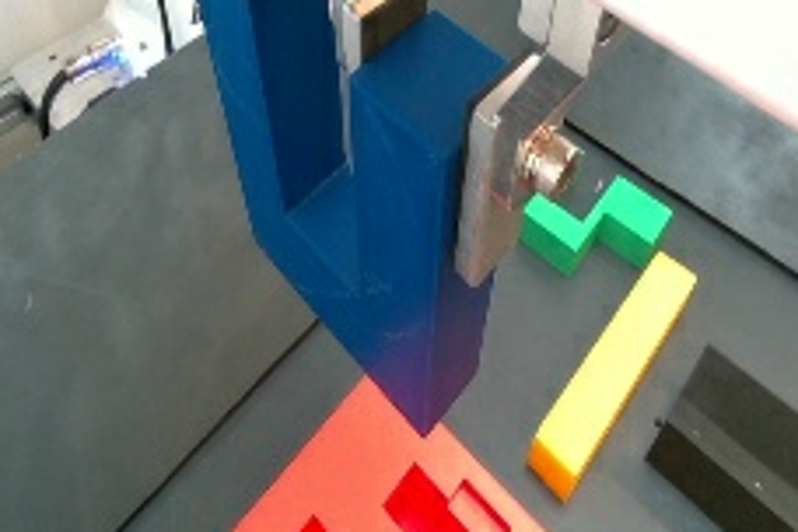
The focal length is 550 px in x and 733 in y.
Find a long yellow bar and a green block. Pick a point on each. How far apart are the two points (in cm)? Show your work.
Long yellow bar: at (565, 442), depth ~ 40.8 cm
Green block: at (624, 218), depth ~ 52.9 cm
Offset in the image plane ~ 17.0 cm
Depth offset = 52.9 - 40.8 = 12.1 cm
Distance = sqrt(offset in the image plane**2 + depth offset**2) = sqrt(17.0**2 + 12.1**2) = 20.9 cm
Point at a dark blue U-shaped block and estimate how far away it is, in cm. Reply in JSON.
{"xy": [369, 243], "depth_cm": 16.7}
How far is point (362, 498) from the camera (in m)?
0.371
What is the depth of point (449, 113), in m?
0.130
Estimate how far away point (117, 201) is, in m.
0.406
